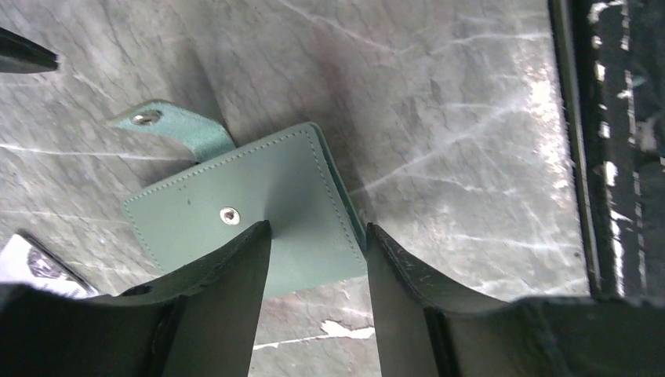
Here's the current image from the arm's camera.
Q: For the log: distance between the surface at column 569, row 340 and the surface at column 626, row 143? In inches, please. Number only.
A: 5.3
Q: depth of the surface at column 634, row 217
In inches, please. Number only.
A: 5.4
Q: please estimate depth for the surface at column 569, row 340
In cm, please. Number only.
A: 3.1
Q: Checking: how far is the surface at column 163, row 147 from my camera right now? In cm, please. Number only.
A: 16.5
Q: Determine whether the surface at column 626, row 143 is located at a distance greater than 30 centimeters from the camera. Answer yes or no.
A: No
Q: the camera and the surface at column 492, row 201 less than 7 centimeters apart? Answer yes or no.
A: No
